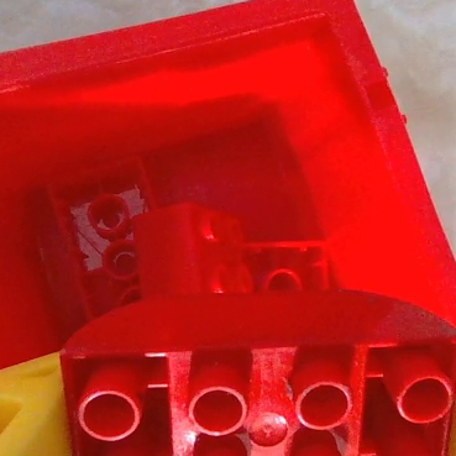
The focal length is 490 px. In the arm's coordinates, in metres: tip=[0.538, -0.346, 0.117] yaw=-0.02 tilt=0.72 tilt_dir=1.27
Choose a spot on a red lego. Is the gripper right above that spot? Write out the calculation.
Red lego: pixel (262, 393)
Spot straight below the gripper: (264, 375)
Offset right in the image ≈ -0.006 m
Offset up in the image ≈ 0.000 m
Image right, in the arm's axes = (cos(yaw), sin(yaw)) = (cos(-0.02), sin(-0.02)) = (1.000, -0.020)
Image up, in the arm's axes = (-sin(yaw), cos(yaw)) = (0.020, 1.000)
Move = offset right * image right + offset up * image up = -0.006 * (1.000, -0.020) + 0.000 * (0.020, 1.000) = (-0.006, 0.000) m
Goal = tip + move = (0.538, -0.346) + (-0.006, 0.000) = (0.532, -0.346) m
Distance to move = sqrt((-0.006)^2 + 0.000^2) = 0.006 m
Lined up (within 0.02 m)? 0.006 < 0.02, so yes
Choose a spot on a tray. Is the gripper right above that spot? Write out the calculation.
Tray: pixel (404, 208)
Spot straight below the gripper: (264, 375)
Offset right in the image ≈ 0.040 m
Offset up in the image ≈ 0.038 m
Image right, in the arm's axes = (cos(yaw), sin(yaw)) = (cos(-0.02), sin(-0.02)) = (1.000, -0.020)
Image up, in the arm's axes = (-sin(yaw), cos(yaw)) = (0.020, 1.000)
Move = offset right * image right + offset up * image up = 0.040 * (1.000, -0.020) + 0.038 * (0.020, 1.000) = (0.041, 0.037) m
Goal = tip + move = (0.538, -0.346) + (0.041, 0.037) = (0.579, -0.309) m
Distance to move = sqrt(0.041^2 + 0.037^2) = 0.055 m
Lined up (within 0.02 m)? 0.055 >= 0.02, so no
